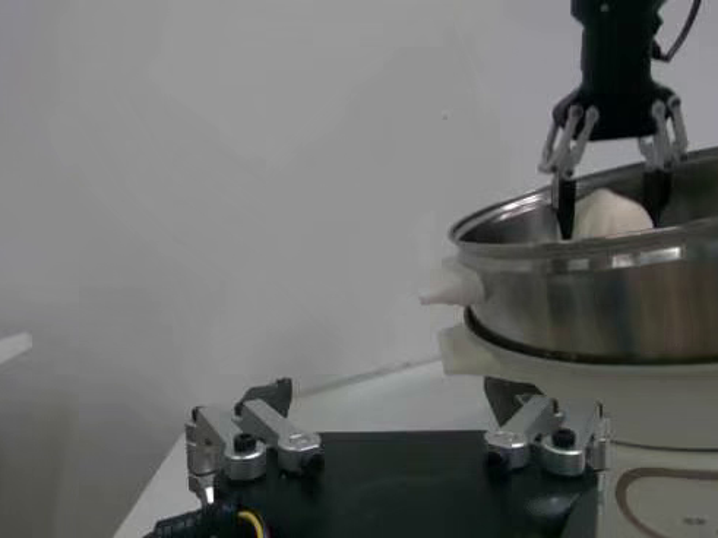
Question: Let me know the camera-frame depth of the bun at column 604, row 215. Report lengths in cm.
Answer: 38.4 cm

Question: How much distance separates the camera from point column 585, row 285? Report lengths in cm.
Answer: 25.9 cm

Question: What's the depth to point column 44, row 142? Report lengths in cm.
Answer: 62.6 cm

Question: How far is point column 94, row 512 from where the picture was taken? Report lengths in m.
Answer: 0.739 m

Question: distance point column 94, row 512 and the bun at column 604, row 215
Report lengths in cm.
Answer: 82.1 cm

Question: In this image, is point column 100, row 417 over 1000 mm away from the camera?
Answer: no

